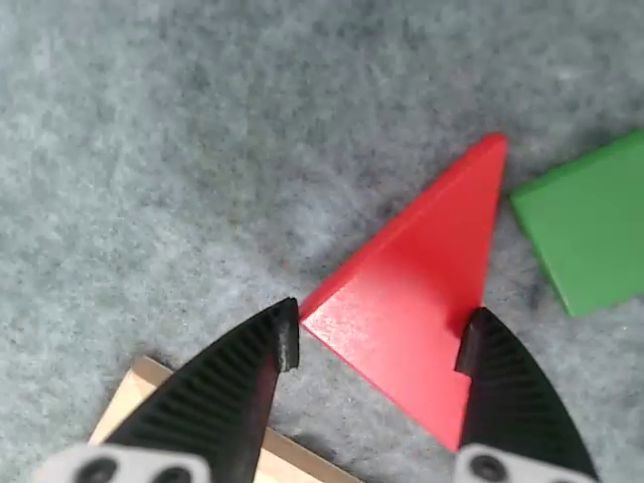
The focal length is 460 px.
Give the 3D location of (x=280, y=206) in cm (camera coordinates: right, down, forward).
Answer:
(-1.0, -0.8, 12.8)

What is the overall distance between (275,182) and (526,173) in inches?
2.52

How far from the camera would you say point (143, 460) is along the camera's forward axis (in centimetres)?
7.3

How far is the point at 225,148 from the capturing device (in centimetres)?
12.4

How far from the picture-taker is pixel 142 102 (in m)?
0.12

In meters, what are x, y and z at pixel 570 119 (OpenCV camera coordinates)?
(0.058, -0.027, 0.105)

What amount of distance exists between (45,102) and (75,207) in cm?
3.1

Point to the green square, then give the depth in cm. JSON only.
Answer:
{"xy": [594, 222], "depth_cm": 10.6}

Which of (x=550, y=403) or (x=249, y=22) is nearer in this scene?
(x=550, y=403)

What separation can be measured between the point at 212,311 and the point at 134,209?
0.04 m

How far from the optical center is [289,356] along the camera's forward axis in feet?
0.37

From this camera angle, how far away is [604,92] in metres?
0.10

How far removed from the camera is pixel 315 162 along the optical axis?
0.12 metres

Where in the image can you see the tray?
[126, 408]

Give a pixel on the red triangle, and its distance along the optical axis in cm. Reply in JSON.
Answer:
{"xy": [418, 292], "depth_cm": 11.3}

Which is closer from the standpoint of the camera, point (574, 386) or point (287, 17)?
point (287, 17)

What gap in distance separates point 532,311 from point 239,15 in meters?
0.11

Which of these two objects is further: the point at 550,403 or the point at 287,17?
the point at 287,17

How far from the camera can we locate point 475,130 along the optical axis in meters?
0.11

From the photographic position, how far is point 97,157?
0.428 feet
